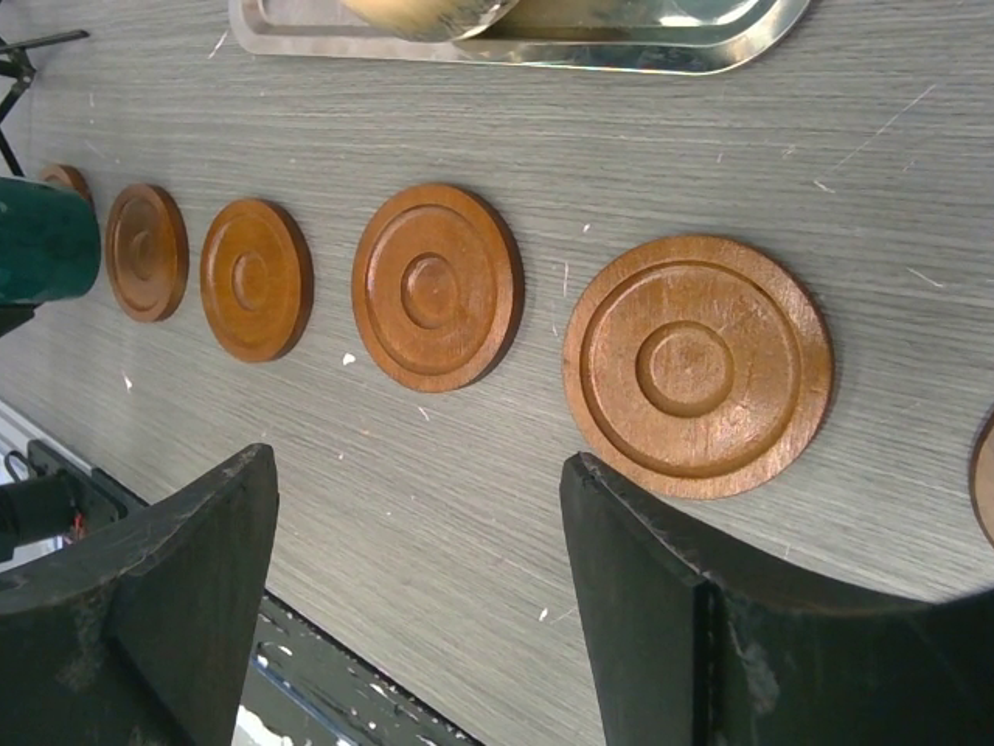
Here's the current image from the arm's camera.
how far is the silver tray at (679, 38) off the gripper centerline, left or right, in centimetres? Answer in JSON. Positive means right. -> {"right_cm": 10.4}
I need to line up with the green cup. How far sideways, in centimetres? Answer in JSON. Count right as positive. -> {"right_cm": -27.3}
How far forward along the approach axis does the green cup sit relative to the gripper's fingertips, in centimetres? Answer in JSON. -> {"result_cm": 27.9}
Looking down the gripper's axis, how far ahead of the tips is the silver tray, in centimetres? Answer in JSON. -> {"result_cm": 19.8}
